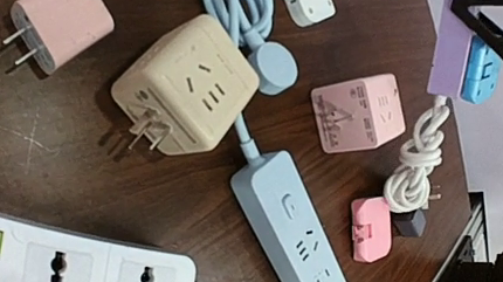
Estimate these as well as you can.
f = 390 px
Question: Grasp planning: width of the pink cube socket near 359,115, in m? Leave out the unit.
Answer: 0.079

Question: nearer the camera? the white adapter near 185,91 or the pink cube socket near 359,115
Answer: white adapter

Question: What's the distance to the pink cube adapter near 62,16 from the camera position, in m? Leave out the unit.
Answer: 0.172

